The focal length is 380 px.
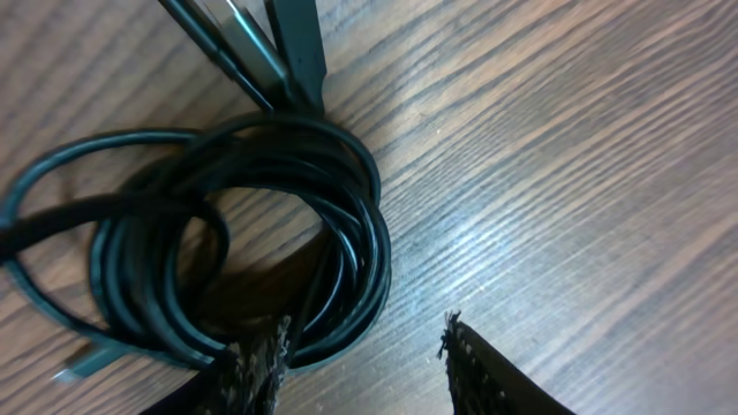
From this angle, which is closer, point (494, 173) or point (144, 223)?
point (144, 223)

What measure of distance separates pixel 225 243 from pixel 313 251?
0.033 metres

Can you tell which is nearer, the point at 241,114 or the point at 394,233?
the point at 241,114

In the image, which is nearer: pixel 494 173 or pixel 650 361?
pixel 494 173

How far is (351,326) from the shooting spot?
0.460 feet

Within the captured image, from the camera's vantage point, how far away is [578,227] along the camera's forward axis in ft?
0.523

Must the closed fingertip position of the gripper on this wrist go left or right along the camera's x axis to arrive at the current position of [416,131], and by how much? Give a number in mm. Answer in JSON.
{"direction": "right", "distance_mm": 18}

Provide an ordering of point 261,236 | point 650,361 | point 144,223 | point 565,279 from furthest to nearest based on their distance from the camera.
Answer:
point 650,361 > point 565,279 > point 261,236 > point 144,223

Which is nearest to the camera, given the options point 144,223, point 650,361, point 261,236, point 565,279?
point 144,223

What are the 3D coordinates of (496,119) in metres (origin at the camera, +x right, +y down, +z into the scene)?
(0.047, -0.033, 0.139)

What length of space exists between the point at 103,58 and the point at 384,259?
112 mm

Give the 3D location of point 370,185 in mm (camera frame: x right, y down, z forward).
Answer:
(0, -8, 136)

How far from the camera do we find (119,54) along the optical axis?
11.6 centimetres

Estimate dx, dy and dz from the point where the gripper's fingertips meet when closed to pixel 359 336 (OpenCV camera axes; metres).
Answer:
(-0.003, 0.015, 0.048)

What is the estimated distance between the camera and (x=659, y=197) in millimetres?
160

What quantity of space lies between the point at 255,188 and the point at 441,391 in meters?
0.129

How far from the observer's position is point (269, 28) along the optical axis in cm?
11.9

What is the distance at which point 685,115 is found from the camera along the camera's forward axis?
0.149 meters

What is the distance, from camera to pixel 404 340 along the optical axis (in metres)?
0.166

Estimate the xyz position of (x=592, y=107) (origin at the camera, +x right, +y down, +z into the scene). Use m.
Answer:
(0.085, -0.039, 0.143)

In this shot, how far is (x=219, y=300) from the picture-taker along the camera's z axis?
148 mm

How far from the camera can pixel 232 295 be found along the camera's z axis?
0.487 ft

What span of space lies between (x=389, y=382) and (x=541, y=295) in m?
0.080

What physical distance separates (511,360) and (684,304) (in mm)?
90

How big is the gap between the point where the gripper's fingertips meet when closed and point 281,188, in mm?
56

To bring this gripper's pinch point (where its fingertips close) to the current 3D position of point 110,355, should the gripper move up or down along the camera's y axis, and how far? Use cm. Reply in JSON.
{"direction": "down", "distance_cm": 2.5}

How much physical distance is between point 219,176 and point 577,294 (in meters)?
0.160
